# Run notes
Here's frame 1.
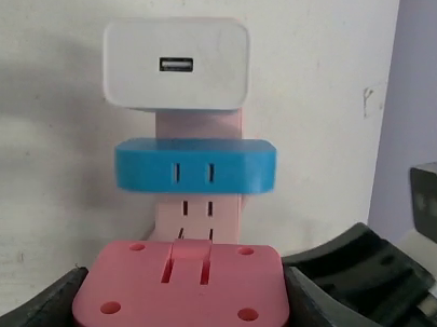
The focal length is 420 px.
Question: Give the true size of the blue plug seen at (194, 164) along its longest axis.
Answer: 2.3 inches

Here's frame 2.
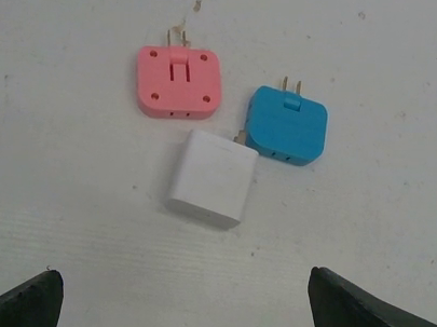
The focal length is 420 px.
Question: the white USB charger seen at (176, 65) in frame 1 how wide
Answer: 1.2 inches

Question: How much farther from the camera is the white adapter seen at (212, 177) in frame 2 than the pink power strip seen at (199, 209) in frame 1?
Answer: 4.6 inches

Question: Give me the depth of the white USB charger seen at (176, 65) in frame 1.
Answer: 5.9 inches

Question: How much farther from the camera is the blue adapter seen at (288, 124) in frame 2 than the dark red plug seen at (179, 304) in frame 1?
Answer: 8.4 inches

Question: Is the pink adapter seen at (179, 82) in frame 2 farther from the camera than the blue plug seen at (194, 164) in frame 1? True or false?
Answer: true

